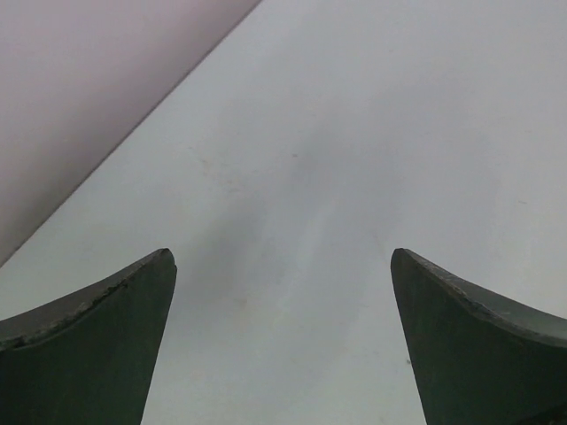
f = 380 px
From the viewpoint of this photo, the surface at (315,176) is 12 inches away.
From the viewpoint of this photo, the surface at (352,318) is 10 inches away.
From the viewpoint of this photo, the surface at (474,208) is 11 inches away.
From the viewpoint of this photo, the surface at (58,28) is 11 inches away.
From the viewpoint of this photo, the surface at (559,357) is 2 inches away.
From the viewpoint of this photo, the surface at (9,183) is 12 inches away.
